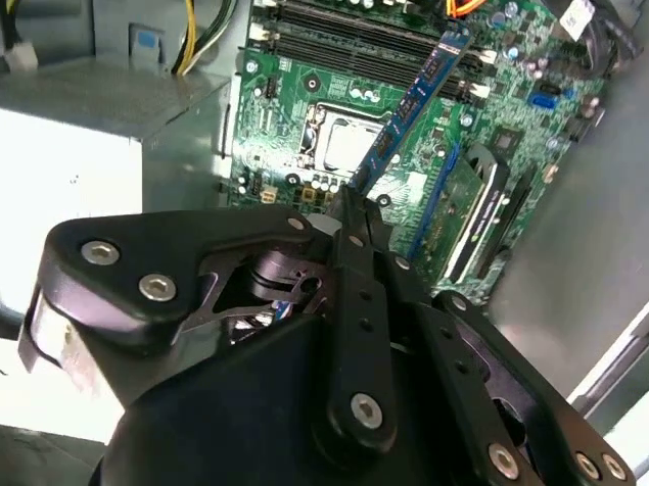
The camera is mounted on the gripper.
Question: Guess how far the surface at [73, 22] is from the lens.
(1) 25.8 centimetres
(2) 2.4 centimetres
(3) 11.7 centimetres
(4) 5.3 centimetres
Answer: 1

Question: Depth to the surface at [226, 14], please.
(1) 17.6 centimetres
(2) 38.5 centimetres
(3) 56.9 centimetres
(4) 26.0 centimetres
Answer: 4

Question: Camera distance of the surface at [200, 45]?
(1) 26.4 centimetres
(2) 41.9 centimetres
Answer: 1

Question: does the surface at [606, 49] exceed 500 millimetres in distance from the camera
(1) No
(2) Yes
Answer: 1

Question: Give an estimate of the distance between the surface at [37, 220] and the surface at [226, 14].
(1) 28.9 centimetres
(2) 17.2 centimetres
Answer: 2

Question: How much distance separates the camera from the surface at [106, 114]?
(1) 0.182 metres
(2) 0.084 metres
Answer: 1

